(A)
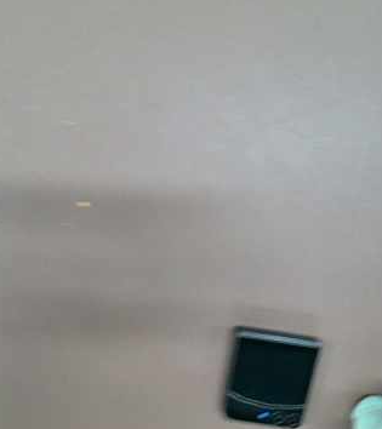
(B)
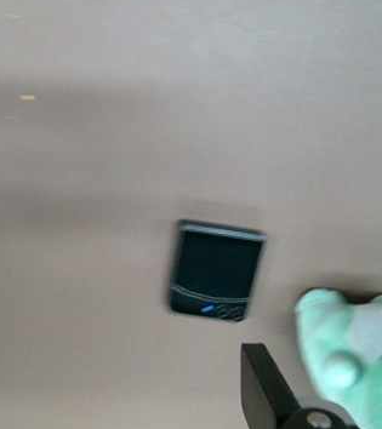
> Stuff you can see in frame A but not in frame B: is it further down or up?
up
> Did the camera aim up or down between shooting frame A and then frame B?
down
